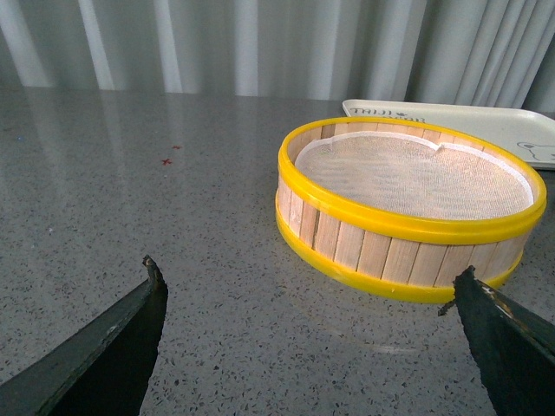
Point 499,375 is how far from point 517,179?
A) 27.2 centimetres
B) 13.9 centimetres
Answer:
A) 27.2 centimetres
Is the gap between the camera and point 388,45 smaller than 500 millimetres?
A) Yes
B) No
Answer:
B) No
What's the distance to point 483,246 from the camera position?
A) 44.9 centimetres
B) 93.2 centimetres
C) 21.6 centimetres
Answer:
C) 21.6 centimetres
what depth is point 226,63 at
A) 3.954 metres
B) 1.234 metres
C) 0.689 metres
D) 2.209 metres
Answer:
C) 0.689 metres
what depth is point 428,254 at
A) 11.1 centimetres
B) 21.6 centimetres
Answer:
B) 21.6 centimetres
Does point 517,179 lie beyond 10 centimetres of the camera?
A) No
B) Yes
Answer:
B) Yes
